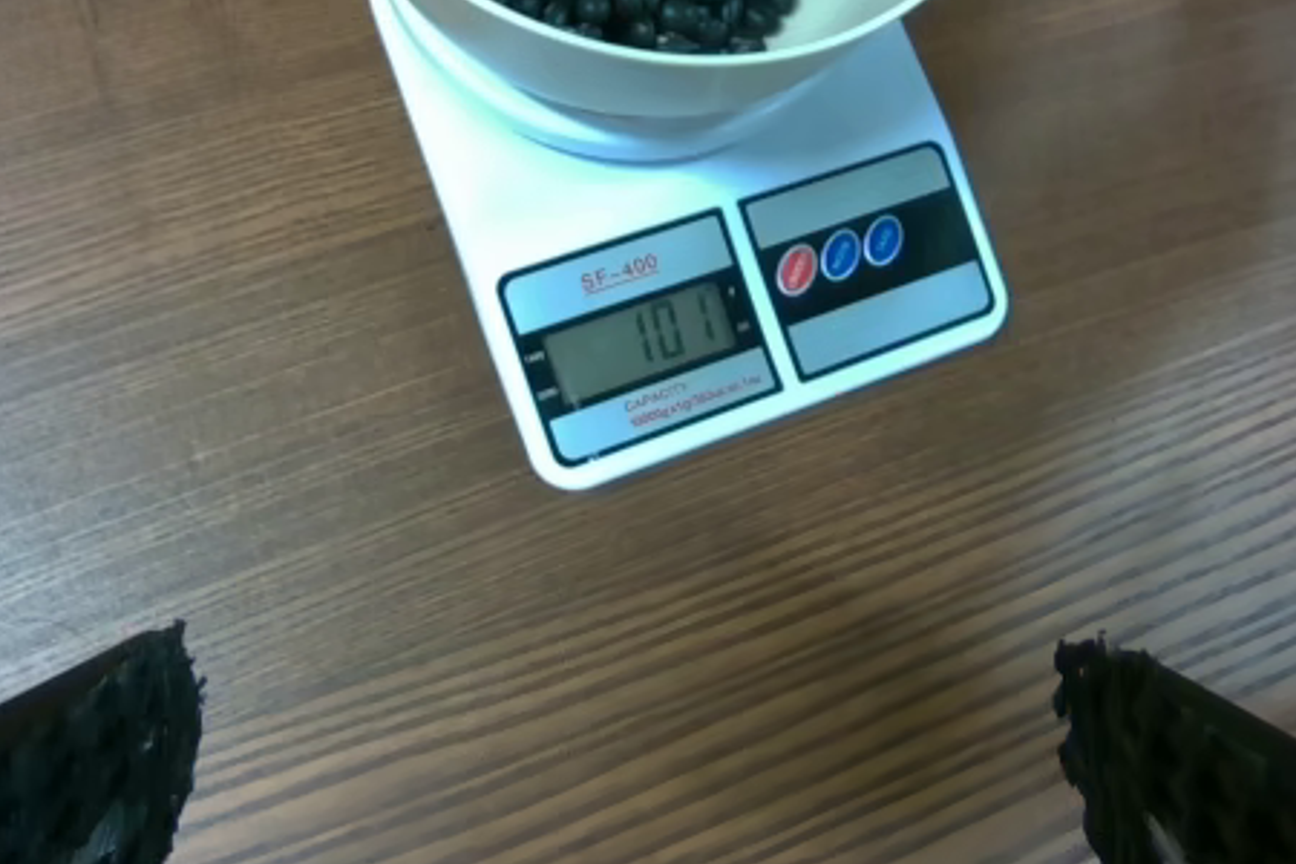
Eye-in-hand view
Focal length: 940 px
If the photo were rotated 180 degrees, would the display be to the left or right of the blue button at column 885, row 240?
=> right
With a barrier placed midway between the display and the blue button at column 885, row 240, which side of it in the image, right or left, would the arm reach to grab the display?
=> left
